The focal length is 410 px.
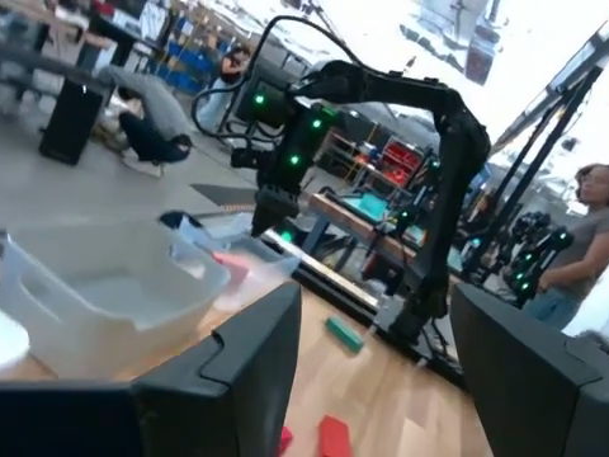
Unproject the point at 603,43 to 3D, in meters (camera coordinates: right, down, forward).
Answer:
(1.624, -1.007, 2.074)

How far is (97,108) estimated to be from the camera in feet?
10.908

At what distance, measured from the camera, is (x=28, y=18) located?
149.06 inches

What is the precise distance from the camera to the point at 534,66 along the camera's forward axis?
3718 millimetres

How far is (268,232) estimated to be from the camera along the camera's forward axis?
0.857 metres

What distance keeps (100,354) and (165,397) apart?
36.6 cm

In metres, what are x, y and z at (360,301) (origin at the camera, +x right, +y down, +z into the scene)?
(0.117, 0.149, 0.834)

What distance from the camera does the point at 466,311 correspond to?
9.2 cm

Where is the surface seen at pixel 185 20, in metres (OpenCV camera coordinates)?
(-1.222, -2.159, 4.412)

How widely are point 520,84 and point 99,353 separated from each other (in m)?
4.473

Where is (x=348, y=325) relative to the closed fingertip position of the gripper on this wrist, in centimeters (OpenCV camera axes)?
(5.9, 15.5, 62.9)

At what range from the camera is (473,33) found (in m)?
3.954

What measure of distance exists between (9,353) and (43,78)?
4.454m

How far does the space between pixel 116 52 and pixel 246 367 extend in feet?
15.378

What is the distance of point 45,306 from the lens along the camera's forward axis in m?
0.355

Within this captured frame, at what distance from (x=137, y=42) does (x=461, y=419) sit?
4.617 metres

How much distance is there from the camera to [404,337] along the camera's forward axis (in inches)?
29.69

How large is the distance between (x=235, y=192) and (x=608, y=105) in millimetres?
3847

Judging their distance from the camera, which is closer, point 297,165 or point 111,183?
point 297,165

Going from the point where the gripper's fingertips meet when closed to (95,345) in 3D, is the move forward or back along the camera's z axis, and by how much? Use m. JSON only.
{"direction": "forward", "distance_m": 0.243}

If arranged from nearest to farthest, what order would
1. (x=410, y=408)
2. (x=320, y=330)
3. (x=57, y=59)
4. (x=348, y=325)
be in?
(x=410, y=408) → (x=320, y=330) → (x=348, y=325) → (x=57, y=59)

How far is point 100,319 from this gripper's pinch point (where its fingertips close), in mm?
296

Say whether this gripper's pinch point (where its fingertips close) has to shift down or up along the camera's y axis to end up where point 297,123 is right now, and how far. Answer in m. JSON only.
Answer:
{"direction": "up", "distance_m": 0.164}

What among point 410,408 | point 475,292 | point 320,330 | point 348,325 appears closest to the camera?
point 475,292

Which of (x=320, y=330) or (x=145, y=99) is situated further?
(x=145, y=99)

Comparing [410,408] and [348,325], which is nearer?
[410,408]

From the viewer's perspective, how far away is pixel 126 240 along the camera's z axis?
0.516 m
